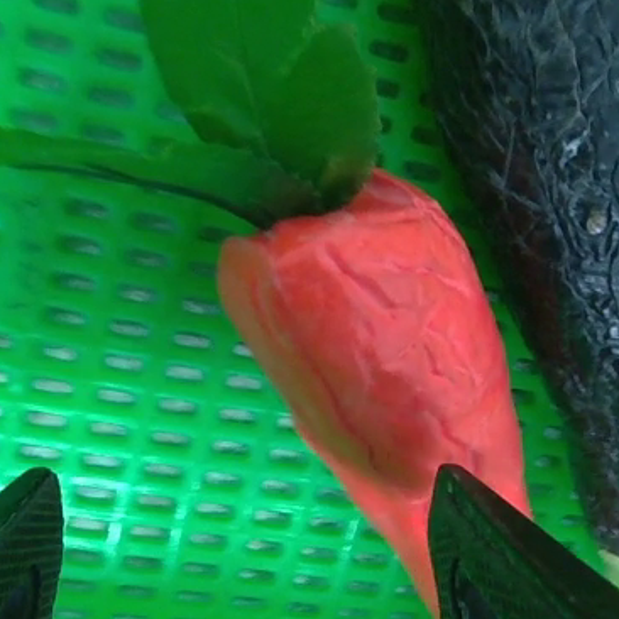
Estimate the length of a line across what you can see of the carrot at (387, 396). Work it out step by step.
True size ≈ 3.4 cm
Endpoints: (308, 445), (498, 330)
Size in the image = sqrt((498 - 308)^2 + (445 - 330)^2) = 222 px
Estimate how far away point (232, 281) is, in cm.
9.7
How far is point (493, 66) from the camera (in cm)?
9.4
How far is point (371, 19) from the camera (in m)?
0.118
